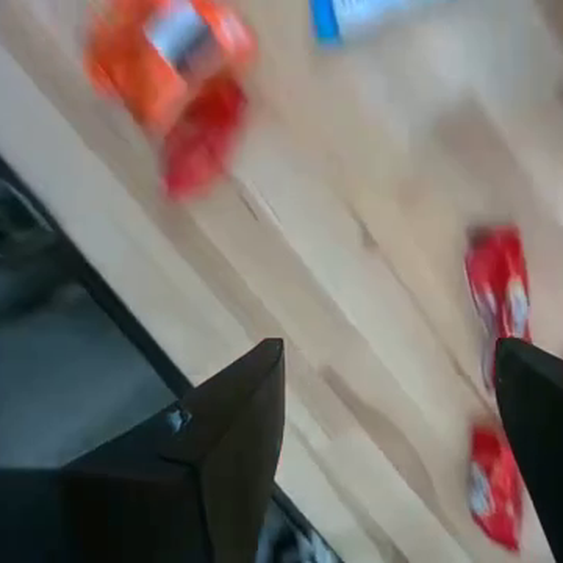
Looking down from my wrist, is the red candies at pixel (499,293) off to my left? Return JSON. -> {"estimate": false}
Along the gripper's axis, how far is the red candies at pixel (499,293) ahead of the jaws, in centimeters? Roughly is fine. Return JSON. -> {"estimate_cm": 15}
